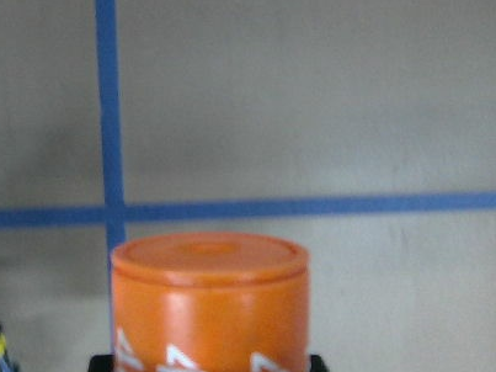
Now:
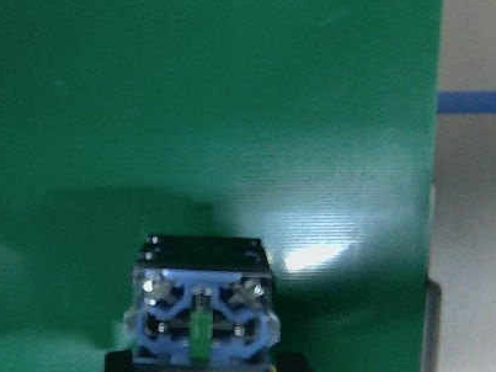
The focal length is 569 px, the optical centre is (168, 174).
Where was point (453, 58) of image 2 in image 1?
out of view
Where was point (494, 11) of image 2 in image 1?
out of view
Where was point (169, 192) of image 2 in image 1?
out of view
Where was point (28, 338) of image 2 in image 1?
out of view
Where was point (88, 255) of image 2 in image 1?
out of view
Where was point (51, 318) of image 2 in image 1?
out of view
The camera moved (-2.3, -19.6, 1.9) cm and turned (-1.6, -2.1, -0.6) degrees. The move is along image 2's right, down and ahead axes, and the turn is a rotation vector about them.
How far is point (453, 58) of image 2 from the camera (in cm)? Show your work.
Same point in image 1: out of view, so can't triangulate
Depth: about 25.4 cm
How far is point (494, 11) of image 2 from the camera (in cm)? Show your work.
Same point in image 1: out of view, so can't triangulate
Depth: about 25.4 cm
